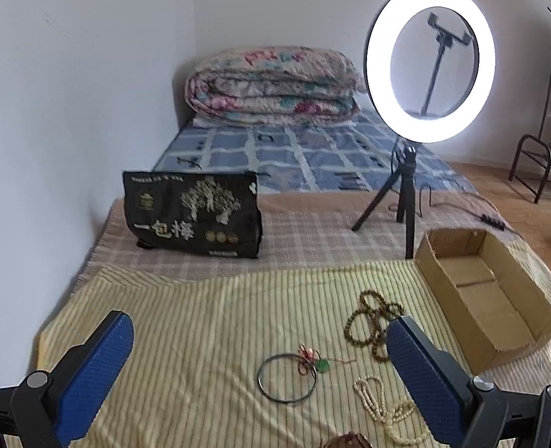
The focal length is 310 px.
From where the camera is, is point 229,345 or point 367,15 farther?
point 367,15

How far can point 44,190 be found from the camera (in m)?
0.37

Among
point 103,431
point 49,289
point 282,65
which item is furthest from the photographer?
point 282,65

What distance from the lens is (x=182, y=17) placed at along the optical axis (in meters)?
1.09

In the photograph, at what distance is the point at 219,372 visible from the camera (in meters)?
0.34

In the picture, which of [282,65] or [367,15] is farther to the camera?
[367,15]

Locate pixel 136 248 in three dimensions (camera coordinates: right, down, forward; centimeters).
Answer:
(-25.9, 4.5, 52.8)

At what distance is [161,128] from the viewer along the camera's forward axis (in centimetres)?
97.8

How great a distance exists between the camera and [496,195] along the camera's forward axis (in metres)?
1.51

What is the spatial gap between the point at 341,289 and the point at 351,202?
0.28m

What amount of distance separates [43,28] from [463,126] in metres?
0.70

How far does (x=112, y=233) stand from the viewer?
1.815 ft

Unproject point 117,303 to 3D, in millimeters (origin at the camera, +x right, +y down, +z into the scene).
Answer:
(-237, 120, 408)

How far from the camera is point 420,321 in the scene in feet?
1.32

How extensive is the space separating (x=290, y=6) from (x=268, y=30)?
0.598ft

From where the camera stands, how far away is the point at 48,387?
0.06m

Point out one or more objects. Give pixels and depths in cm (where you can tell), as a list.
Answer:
- dark thin bangle [288,379]
- tripod [429,64]
- cream pearl strand [382,412]
- empty cardboard box [487,293]: 43.4 cm
- yellow striped cloth [181,363]: 34.1 cm
- black printed bag [193,221]: 49.1 cm

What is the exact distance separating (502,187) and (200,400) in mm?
2105
